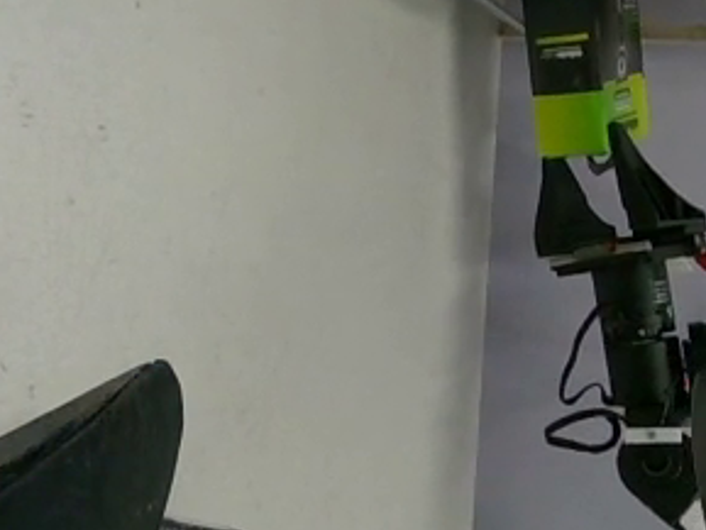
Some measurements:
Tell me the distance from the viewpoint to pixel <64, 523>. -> Pixel <64, 523> sits about 4.4 in away.
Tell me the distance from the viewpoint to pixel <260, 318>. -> Pixel <260, 318> sits about 19.1 in away.
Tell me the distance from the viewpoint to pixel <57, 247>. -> Pixel <57, 247> sits about 13.8 in away.
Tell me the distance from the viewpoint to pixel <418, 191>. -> Pixel <418, 191> sits about 26.6 in away.
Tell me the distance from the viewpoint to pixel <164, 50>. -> Pixel <164, 50> sits about 15.6 in away.
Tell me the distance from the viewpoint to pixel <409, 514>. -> Pixel <409, 514> sits about 28.3 in away.
